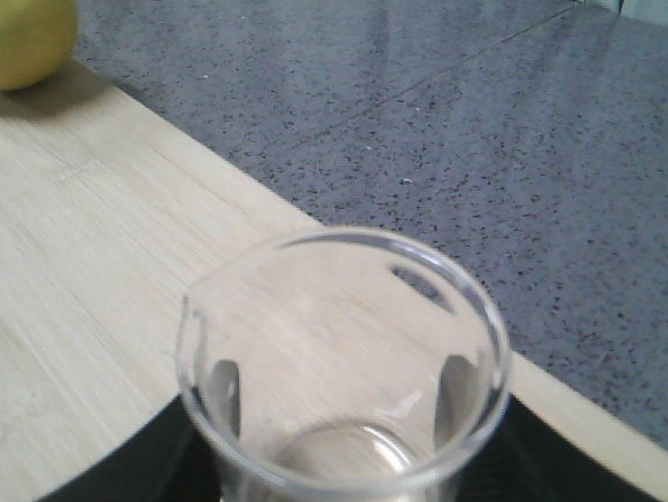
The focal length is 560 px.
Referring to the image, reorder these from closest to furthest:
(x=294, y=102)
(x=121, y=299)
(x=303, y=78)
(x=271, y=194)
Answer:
(x=121, y=299) → (x=271, y=194) → (x=294, y=102) → (x=303, y=78)

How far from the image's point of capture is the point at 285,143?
274 millimetres

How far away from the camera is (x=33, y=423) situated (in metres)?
0.14

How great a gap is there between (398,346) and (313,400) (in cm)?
3.0

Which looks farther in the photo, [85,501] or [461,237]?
[461,237]

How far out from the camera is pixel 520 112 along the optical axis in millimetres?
294

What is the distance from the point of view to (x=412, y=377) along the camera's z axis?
15.6 cm

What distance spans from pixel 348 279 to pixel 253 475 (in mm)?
102

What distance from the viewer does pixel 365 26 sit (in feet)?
1.26

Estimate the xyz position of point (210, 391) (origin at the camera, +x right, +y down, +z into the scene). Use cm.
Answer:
(-2.2, 2.5, 10.1)

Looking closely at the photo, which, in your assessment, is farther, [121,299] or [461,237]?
[461,237]

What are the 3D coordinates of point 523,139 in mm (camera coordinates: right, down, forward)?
(93, -54, 273)

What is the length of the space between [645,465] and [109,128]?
9.05 inches

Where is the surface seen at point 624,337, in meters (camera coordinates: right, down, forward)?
(0.094, 0.028, 0.181)

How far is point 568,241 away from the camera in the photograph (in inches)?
8.54

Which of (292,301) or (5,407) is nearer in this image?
(5,407)

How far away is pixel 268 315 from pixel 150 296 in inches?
1.44

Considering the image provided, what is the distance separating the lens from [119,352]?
0.16m

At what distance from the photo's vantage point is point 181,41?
367 mm

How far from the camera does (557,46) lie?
14.02 inches

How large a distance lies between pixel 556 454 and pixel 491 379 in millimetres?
25

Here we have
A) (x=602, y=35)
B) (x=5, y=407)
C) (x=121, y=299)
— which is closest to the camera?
(x=5, y=407)

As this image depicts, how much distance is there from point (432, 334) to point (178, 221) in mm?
97
